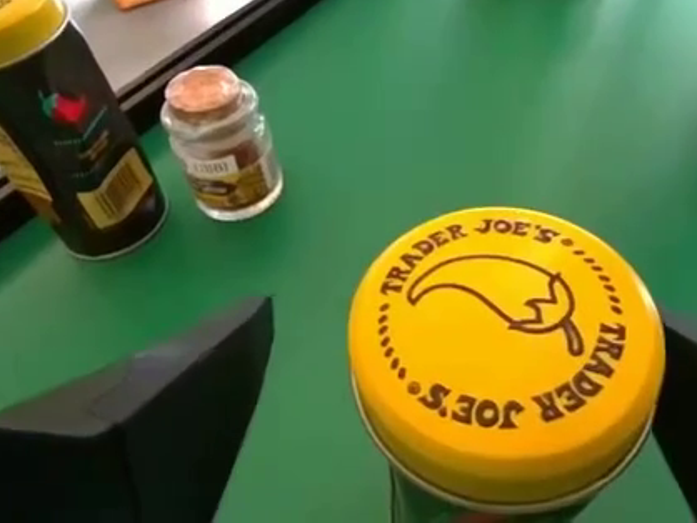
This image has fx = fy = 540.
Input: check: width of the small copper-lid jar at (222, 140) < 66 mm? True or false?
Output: True
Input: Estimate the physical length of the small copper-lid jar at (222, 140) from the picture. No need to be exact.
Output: Approx. 67 mm
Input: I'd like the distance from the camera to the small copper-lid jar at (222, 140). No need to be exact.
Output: Approx. 215 mm
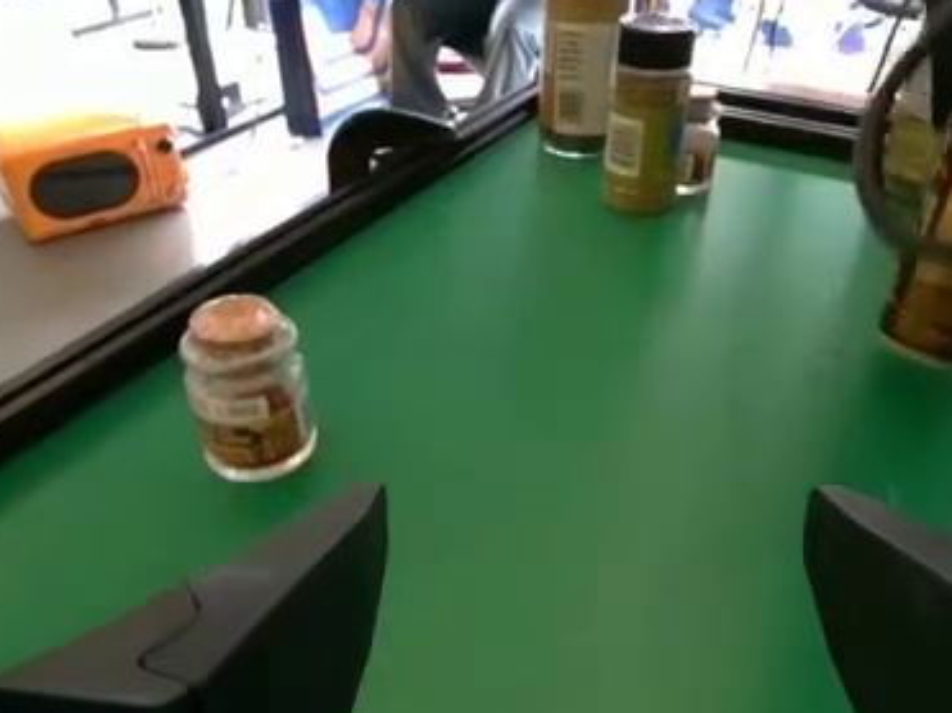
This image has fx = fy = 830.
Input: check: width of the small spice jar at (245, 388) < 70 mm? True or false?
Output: True
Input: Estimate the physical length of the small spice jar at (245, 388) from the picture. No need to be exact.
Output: Approx. 67 mm
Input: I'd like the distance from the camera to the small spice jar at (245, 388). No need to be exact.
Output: Approx. 280 mm
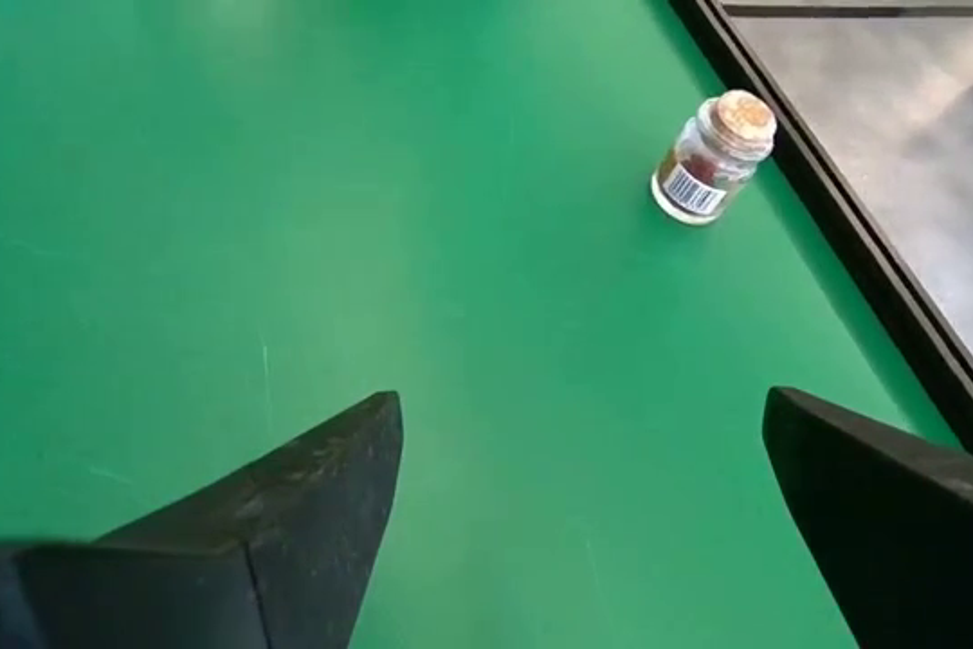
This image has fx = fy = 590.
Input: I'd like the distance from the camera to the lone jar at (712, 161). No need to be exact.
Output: Approx. 271 mm
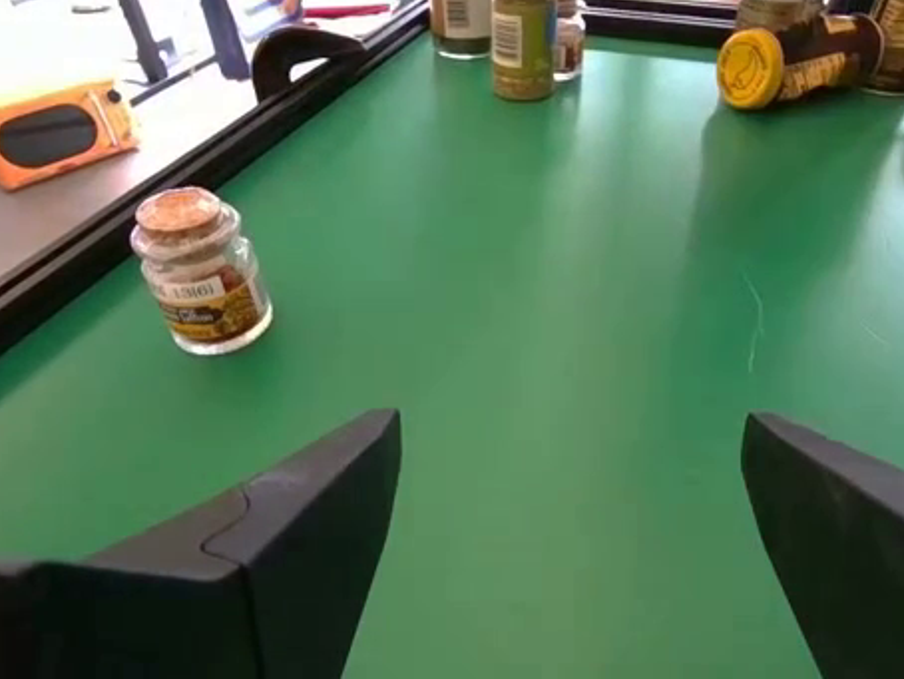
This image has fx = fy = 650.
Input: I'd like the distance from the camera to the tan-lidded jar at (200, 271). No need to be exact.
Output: Approx. 241 mm
